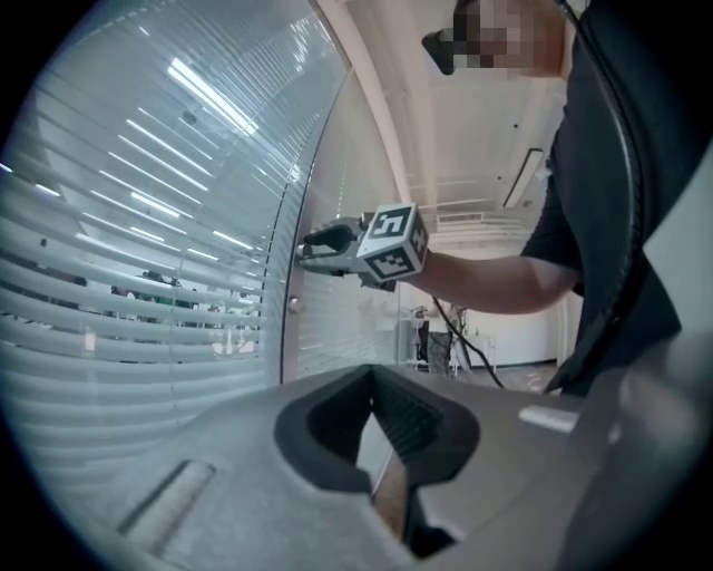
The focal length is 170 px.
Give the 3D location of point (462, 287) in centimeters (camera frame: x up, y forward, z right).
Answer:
(-0.9, 24.1, 15.8)

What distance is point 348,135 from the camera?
1.794ft

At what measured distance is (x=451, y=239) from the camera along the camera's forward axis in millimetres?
3069

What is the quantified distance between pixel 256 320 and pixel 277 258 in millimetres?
110

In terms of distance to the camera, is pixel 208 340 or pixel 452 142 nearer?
pixel 208 340

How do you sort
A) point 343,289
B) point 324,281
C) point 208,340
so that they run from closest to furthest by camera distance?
point 208,340, point 324,281, point 343,289

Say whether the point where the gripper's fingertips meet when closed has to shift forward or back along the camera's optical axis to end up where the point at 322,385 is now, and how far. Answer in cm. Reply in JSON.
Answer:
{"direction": "back", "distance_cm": 3.6}

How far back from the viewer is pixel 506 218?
258.0cm

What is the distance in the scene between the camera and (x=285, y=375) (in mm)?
248

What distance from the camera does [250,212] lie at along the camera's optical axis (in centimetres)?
22.2

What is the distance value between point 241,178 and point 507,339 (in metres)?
3.743

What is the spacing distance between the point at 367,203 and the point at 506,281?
0.643 meters

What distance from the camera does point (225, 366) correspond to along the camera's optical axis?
174 mm

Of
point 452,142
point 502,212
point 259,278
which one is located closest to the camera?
point 259,278

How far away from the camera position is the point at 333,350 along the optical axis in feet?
1.389

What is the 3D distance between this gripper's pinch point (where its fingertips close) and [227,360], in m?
0.207

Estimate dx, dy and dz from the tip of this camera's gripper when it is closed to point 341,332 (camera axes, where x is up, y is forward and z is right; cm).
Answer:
(-9.4, 35.9, -6.7)

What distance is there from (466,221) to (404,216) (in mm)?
3541

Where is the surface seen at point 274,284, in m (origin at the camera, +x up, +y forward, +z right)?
(-0.006, 0.262, -0.146)

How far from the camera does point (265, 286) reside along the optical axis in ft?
0.813

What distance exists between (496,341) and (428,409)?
3.518 m

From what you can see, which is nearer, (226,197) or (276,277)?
(226,197)

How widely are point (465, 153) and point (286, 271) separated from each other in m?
2.890

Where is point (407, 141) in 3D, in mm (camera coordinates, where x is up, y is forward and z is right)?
(1932, 1880, 620)

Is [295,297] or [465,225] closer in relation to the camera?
[295,297]

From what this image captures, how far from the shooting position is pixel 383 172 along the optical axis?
3.622 feet

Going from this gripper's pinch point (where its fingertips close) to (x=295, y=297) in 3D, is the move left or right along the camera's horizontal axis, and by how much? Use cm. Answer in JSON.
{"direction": "left", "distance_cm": 11.8}
